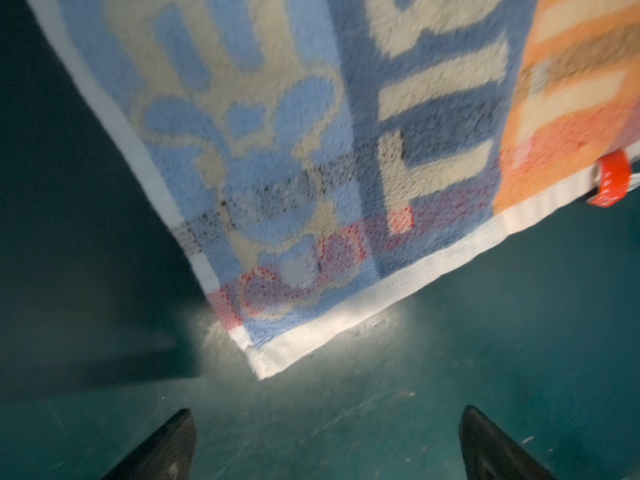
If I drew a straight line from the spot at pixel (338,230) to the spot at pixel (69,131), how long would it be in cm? roughly 8.4 centimetres
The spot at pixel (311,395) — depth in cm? roughly 12.9 centimetres
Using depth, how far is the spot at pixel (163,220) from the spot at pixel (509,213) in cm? roughly 14.3 centimetres
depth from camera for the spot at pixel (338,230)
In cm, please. roughly 10.2 centimetres
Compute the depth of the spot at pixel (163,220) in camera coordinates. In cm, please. roughly 8.9 centimetres
